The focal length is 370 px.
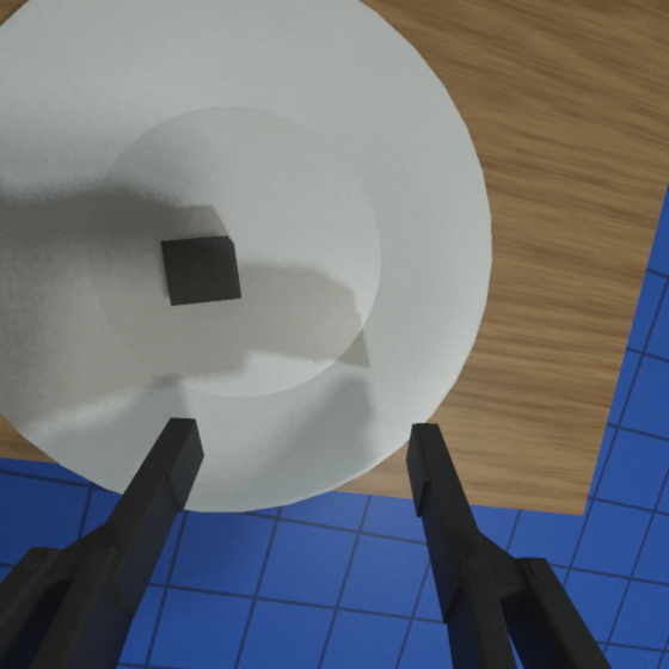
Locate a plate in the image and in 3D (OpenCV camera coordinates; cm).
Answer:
(300, 204), at (-1.6, -6.2, 17.7)

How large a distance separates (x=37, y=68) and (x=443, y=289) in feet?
0.627

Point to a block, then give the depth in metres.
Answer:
(201, 270), 0.149 metres

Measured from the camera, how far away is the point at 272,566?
20.1 centimetres

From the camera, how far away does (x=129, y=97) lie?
15.7 cm

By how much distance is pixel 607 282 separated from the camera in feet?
0.692

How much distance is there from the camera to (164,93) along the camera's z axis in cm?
16.0

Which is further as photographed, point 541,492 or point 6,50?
point 541,492

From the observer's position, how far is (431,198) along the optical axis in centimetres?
17.7

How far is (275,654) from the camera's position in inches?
8.14

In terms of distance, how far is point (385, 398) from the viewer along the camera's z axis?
0.184m

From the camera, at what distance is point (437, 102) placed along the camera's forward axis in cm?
16.6

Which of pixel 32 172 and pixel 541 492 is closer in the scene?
pixel 32 172

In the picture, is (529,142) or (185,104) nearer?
(185,104)

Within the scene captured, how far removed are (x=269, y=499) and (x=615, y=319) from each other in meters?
0.215

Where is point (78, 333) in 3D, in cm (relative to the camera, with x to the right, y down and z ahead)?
(-11.4, 0.0, 16.5)

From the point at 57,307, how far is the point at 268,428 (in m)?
0.107

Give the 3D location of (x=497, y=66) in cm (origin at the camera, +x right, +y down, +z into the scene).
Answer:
(8.2, -13.6, 18.8)

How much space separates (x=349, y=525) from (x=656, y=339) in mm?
211
